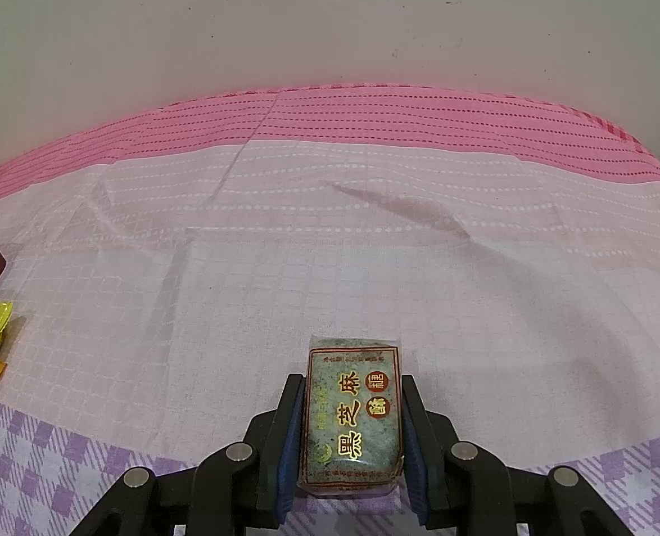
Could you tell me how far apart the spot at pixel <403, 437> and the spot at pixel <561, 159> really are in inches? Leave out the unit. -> 12.2
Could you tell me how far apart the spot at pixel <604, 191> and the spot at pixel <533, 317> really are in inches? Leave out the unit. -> 7.6
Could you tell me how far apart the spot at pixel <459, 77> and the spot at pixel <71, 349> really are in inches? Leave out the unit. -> 17.4
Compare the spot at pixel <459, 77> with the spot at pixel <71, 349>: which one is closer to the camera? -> spot at pixel <71, 349>
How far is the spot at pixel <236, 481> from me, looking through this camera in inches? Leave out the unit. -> 2.7
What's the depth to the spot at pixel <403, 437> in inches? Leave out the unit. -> 3.6
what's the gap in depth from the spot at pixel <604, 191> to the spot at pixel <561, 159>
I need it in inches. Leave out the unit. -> 1.5
